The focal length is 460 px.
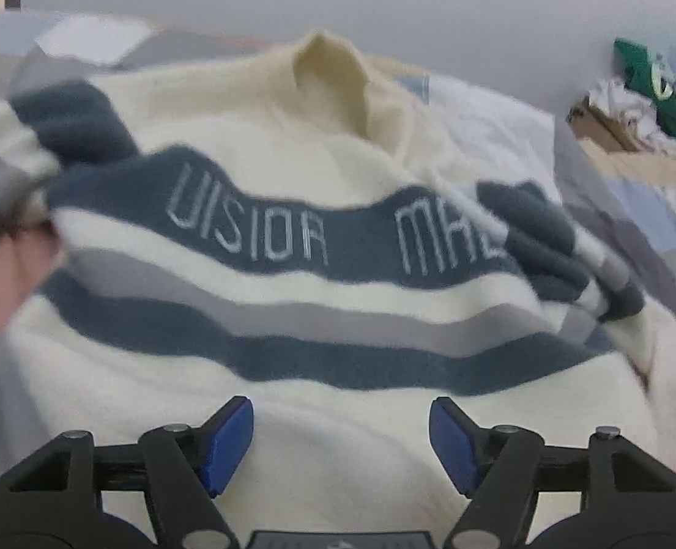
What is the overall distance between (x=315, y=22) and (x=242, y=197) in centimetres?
84.1

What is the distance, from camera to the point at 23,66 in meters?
0.458

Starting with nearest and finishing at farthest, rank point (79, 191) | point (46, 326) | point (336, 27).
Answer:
point (46, 326) → point (79, 191) → point (336, 27)

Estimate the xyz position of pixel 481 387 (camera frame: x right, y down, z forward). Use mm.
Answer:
(96, 74, 286)

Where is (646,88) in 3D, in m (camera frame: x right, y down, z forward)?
(0.816, -0.511, 0.939)

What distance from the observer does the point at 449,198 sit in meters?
0.370

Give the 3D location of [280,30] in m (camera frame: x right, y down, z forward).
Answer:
(-0.141, -0.603, 1.004)

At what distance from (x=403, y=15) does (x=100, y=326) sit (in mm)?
1029

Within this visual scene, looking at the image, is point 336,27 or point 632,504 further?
point 336,27

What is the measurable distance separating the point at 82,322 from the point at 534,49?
118.9cm

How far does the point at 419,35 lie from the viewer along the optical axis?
1007 mm

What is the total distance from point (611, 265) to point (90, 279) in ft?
1.361

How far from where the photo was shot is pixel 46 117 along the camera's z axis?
0.960 feet

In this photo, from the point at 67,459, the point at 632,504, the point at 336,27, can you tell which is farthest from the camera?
the point at 336,27

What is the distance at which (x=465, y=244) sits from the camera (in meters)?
0.342

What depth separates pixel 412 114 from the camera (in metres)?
0.432

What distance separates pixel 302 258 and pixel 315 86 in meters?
0.208

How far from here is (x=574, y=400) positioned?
0.275 meters

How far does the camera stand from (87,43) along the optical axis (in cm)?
53.5

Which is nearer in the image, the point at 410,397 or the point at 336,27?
the point at 410,397

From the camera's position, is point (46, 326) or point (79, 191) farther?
point (79, 191)

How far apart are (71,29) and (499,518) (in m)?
0.796

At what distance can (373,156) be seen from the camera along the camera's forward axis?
40.3cm
